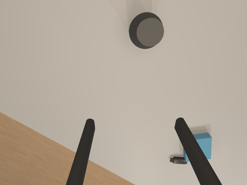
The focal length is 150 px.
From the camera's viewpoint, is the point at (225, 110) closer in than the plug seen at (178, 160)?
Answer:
Yes
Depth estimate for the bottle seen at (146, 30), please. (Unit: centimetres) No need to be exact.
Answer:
17 cm from the camera.
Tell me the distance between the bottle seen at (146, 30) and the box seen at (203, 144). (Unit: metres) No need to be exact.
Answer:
Roughly 0.36 m in a straight line.
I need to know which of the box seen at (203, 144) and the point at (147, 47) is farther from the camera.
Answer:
The box seen at (203, 144) is the more distant one.
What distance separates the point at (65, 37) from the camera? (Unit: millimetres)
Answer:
Maybe 316 mm.
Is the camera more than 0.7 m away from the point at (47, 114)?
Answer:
No
